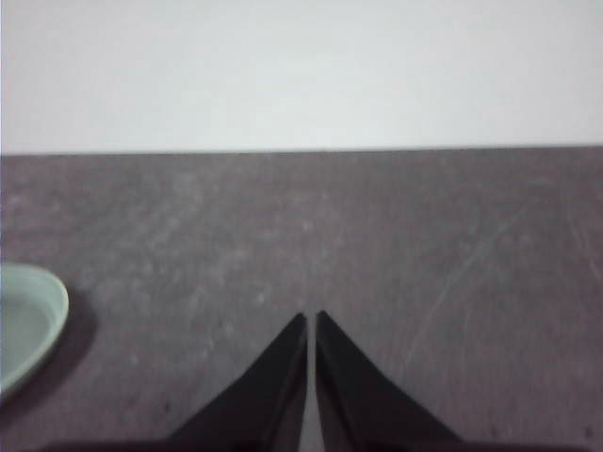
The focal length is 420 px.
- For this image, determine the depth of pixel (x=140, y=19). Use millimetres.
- 621 mm.
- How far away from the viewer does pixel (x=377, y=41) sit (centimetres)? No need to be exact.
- 61 cm.
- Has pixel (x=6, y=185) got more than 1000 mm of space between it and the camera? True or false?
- False.
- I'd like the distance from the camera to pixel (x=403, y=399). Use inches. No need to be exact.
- 3 in.
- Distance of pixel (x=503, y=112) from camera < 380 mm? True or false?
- False.
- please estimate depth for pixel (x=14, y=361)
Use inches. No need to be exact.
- 12 in.
